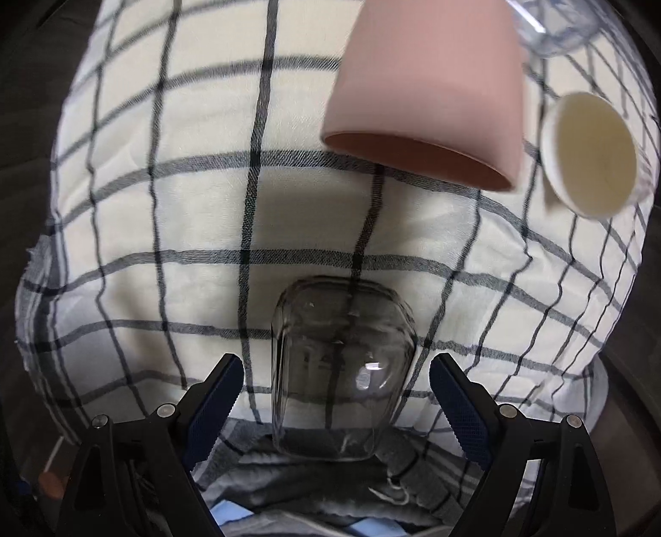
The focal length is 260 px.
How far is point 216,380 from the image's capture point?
8.5cm

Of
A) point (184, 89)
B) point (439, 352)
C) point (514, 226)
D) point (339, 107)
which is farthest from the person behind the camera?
point (439, 352)

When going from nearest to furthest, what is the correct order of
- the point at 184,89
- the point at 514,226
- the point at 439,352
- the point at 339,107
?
the point at 339,107
the point at 184,89
the point at 514,226
the point at 439,352

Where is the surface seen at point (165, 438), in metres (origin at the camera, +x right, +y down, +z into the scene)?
(-0.048, 0.047, 0.052)

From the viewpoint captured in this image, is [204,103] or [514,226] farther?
[514,226]

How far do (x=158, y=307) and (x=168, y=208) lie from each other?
0.067 metres

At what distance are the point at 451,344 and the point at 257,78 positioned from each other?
0.617 feet

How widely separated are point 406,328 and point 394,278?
2.7 centimetres

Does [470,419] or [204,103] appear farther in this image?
[204,103]

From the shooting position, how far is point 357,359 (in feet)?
0.388

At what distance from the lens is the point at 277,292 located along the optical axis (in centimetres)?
14.0

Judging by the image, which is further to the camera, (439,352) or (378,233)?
(439,352)

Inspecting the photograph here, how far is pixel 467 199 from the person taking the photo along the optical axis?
11.8 centimetres

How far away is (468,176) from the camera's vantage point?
0.093 metres

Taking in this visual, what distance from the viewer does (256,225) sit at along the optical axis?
0.126m

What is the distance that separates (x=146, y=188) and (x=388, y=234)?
13.5 cm

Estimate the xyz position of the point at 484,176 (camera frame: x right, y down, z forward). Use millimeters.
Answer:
(59, -36, 84)

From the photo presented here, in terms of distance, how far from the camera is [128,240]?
0.415 feet

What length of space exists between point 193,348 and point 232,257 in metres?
0.077

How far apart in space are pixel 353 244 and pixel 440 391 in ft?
0.263

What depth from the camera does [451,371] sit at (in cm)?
9.0

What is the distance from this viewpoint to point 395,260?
132mm

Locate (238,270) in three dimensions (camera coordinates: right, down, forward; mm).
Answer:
(-49, 1, 135)
